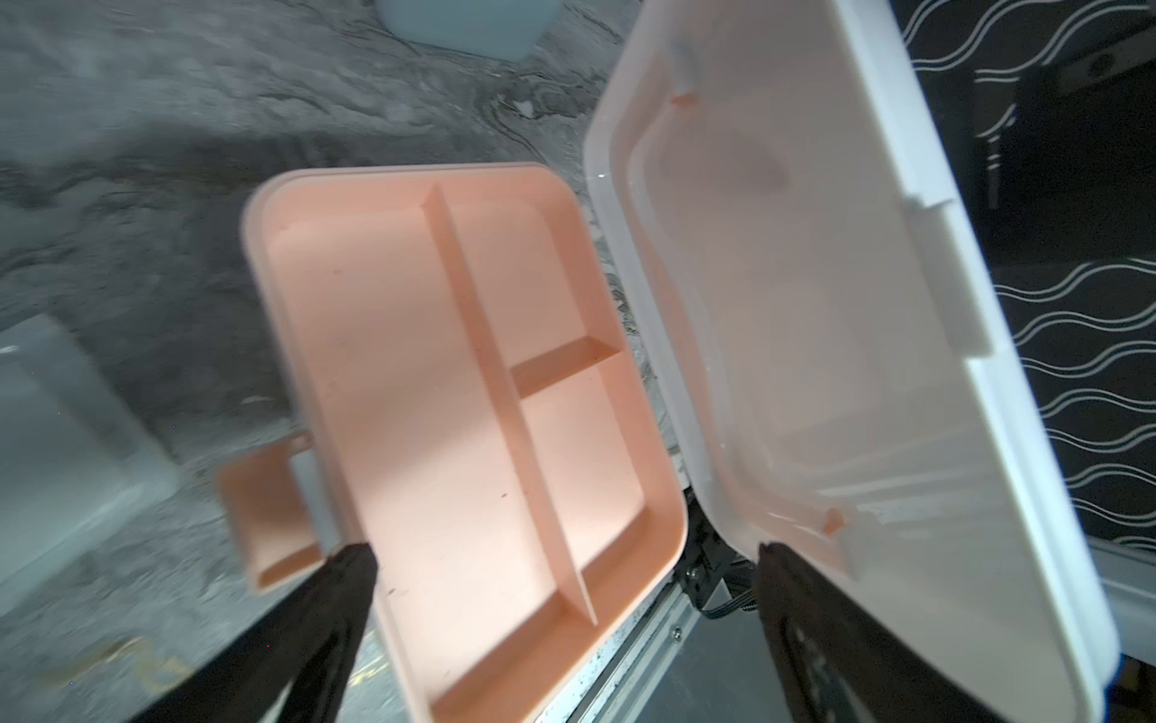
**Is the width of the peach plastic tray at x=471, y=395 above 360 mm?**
No.

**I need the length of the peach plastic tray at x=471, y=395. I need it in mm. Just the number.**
217

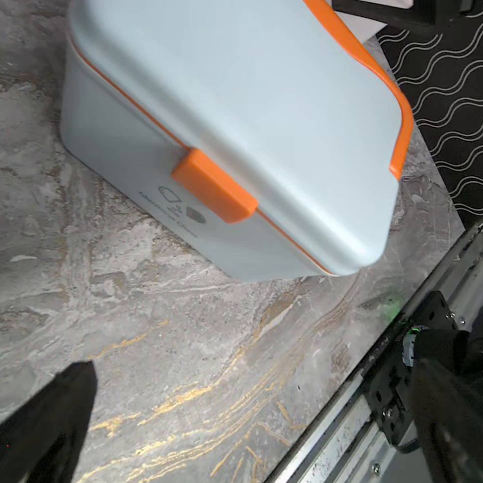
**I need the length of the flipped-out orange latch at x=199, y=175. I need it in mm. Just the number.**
46

